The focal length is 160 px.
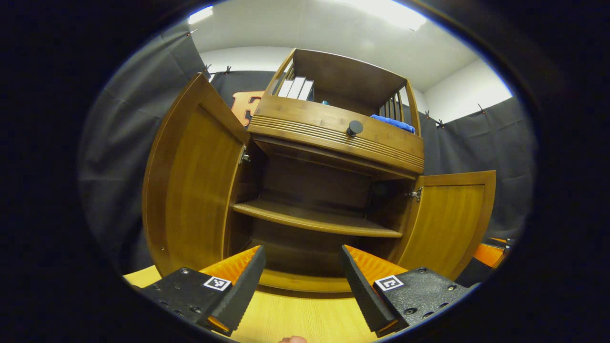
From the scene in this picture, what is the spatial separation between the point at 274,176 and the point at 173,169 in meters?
0.554

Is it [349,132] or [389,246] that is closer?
[349,132]

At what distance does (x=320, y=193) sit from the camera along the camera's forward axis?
0.716m

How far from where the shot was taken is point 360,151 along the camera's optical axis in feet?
1.238

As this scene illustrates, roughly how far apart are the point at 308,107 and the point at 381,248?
61.3 centimetres

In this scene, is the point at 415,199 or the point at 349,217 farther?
the point at 349,217

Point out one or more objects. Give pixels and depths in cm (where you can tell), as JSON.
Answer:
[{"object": "blue cloth", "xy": [393, 123], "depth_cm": 42.3}, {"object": "light wood worktop", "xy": [295, 319]}]

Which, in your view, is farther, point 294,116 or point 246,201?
point 246,201

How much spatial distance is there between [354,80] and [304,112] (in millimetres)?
519

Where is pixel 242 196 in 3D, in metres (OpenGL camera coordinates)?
(-0.190, -0.081, -0.450)

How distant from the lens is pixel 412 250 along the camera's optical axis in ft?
0.957

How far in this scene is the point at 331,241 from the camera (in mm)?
715

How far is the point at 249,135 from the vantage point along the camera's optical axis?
1.268ft

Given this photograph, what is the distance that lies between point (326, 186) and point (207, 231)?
0.561 metres

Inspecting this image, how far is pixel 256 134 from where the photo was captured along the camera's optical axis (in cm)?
38.0

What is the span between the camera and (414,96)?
44.5 centimetres

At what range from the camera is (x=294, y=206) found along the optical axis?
715 mm

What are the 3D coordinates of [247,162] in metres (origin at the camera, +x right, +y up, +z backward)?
(-0.162, 0.037, -0.425)
